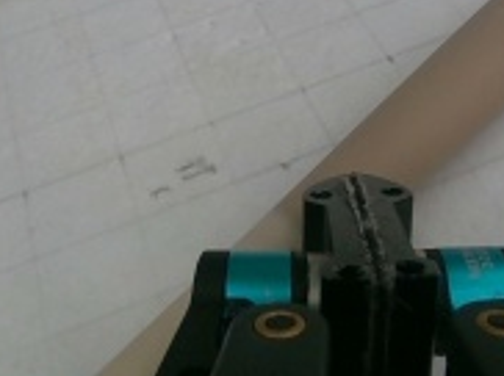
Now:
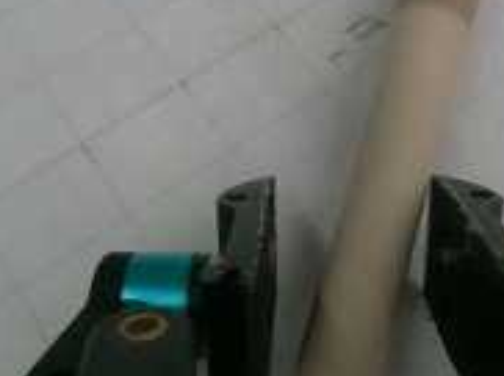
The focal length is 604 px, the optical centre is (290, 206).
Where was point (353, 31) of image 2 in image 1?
[183, 171]
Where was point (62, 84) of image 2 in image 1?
out of view
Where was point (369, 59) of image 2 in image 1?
[185, 199]
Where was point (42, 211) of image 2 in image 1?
out of view
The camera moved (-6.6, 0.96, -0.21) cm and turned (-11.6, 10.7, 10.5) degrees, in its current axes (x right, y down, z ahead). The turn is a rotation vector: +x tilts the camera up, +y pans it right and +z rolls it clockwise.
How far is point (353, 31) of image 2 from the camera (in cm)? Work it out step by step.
Match in image 1: (183, 171)
Lens distortion: small
Corrected for the turn = (183, 171) rotated by (11.6, -10.7, -10.5) degrees = (39, 73)
Disparity in x = 39 - 353 = -314 px
Pixels from centre = 39 - 290 = -251 px
Depth = (focal length * move right - pixels from centre * move ahead) / disparity = (604 * (-6.6) - (-251) * (-0.21)) / (-314) = (-3986.4 - 52.71) / (-314) = -4039.11 / (-314) = 12.9 cm
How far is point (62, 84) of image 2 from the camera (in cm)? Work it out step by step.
Match in image 1: out of view, so can't triangulate
Depth ≈ 12.7 cm
